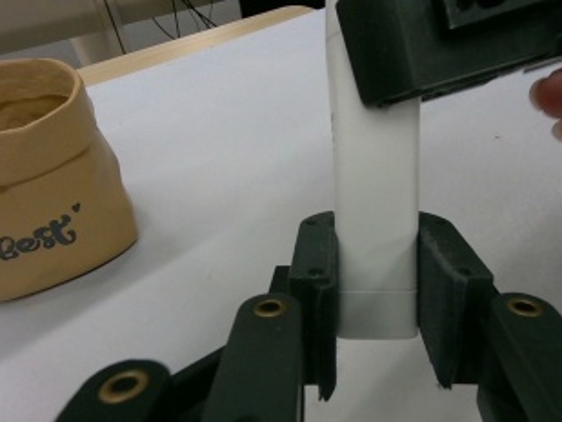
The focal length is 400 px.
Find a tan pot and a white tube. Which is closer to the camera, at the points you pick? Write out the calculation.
Tan pot: at (44, 213), depth ≈ 15.2 cm
White tube: at (373, 131), depth ≈ 8.0 cm
Comparison: 8.0 < 15.2
Answer: white tube
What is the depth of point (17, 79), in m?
0.172
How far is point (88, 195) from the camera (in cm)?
16.3
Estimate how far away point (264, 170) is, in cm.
24.5
